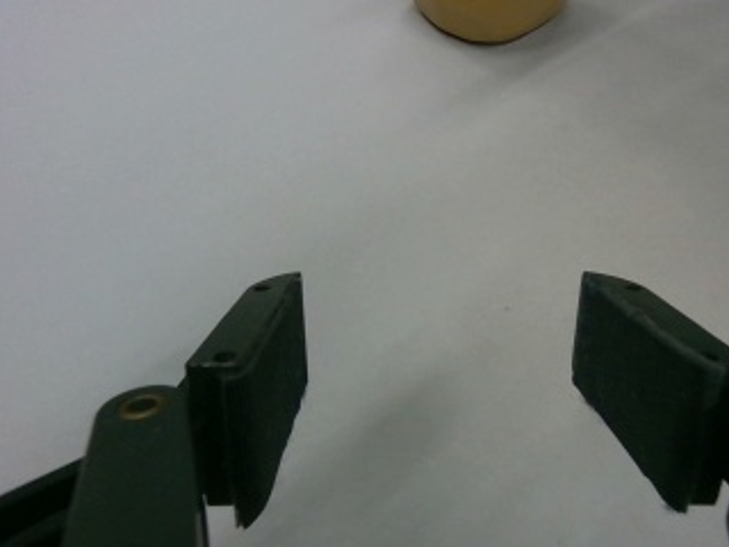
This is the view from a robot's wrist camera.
Could you figure out which of the surface at (668,124) and the surface at (572,497) is farther away? Answer in a sentence.
Depth comparison of the surface at (668,124) and the surface at (572,497): the farther is the surface at (668,124).

Hey, which is nearer the camera, the surface at (288,226) or the surface at (525,87)? Answer in a sentence.
In the depth comparison of the surface at (288,226) and the surface at (525,87), the closer one is the surface at (288,226).

Looking at this photo, what's the depth of the surface at (721,472) in m? Answer in a sentence.
The estimated depth of the surface at (721,472) from the camera is 0.07 metres.

What is the distance between the camera and the surface at (579,23) in m? Answer in a sentence.
Relative to the camera, the surface at (579,23) sits at a depth of 0.24 metres.

I'd like the distance from the camera to the surface at (251,436). Give it in m. Answer in a sentence.
The depth of the surface at (251,436) is 0.07 metres.

